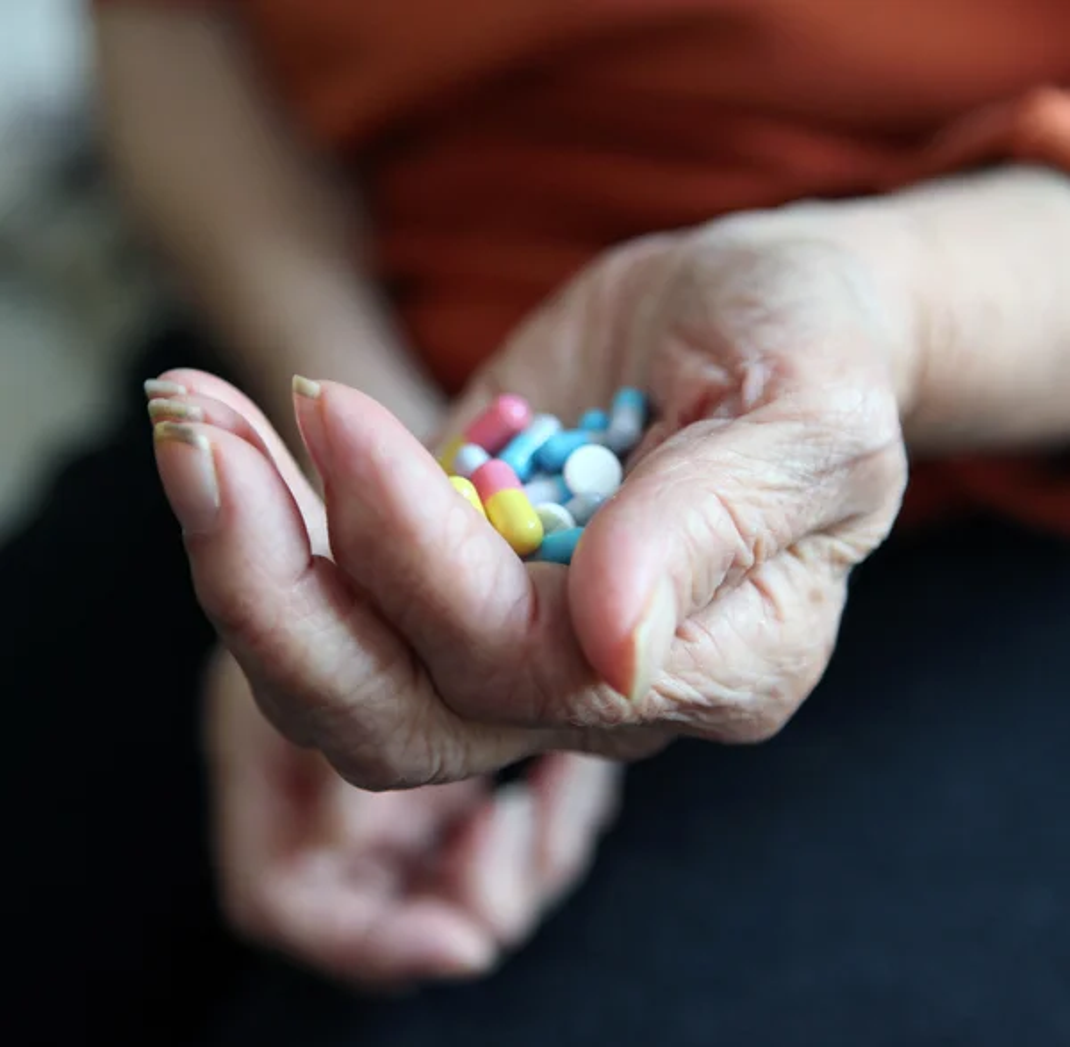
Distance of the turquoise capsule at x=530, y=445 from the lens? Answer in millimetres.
Approximately 343 millimetres.
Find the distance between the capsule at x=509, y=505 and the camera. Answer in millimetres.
The depth is 313 millimetres.
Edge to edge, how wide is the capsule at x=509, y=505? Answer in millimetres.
The capsule at x=509, y=505: about 8 millimetres.
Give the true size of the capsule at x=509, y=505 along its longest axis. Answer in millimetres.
It measures roughly 17 millimetres.
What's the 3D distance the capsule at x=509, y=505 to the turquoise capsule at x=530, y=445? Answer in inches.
Best guess: 1.3 inches.
